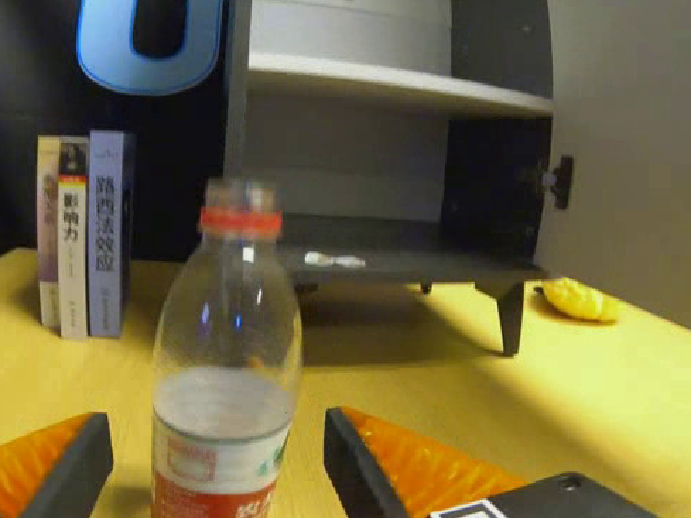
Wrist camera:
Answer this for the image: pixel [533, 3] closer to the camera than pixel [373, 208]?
yes
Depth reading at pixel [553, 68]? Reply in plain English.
That's 44.5 cm.
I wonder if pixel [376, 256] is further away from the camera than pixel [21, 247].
no
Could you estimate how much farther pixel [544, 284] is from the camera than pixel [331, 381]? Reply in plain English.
Around 29.5 cm deeper.
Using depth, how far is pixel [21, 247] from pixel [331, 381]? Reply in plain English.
About 66.5 cm.
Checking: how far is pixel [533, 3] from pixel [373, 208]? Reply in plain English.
It comes to 42.4 cm.
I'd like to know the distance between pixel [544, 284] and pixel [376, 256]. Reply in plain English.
Roughly 42.8 cm in a straight line.
